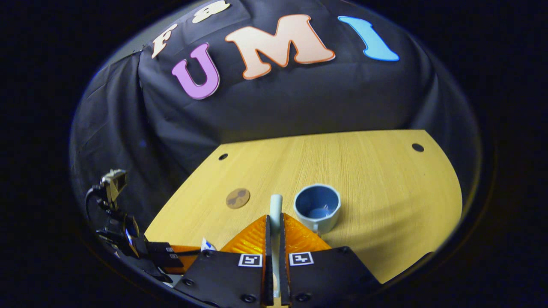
Prompt: What distance separates the surface at (256, 67) from the toothbrush handle seen at (275, 204) (cm)? Tell me briefly.
Response: ~53.0 cm

Prompt: Compared with the cup seen at (317, 208), is the surface at (324, 133) farther from the camera?
Response: yes

Prompt: Which of these is closer to the viewer: the surface at (256, 67) or the toothbrush handle seen at (275, 204)? Answer in a sentence.
Response: It looks like the toothbrush handle seen at (275, 204) is nearer.

Prompt: Okay, how far behind the surface at (328, 204) does the surface at (214, 92) sit (cm)? Tell me briefly.
Response: 27.8 cm behind.

Prompt: what depth is the surface at (286, 74) at
(Unit: cm) Tell me briefly.
Response: Somewhere near 41.8 cm.

